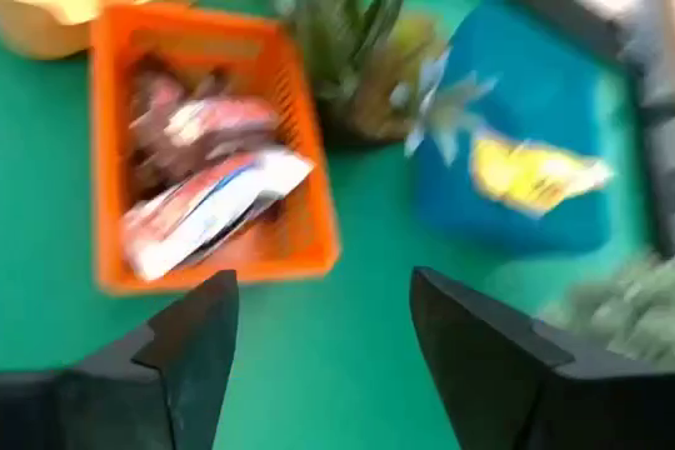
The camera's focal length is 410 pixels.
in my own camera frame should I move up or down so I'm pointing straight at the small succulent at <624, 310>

Move the hand down.

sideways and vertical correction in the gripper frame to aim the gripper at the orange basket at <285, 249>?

Move 0.9 cm to the left and 4.4 cm down.

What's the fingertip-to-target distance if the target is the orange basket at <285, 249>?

I'd put it at 13.5 cm.

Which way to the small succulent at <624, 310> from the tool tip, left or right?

Right!

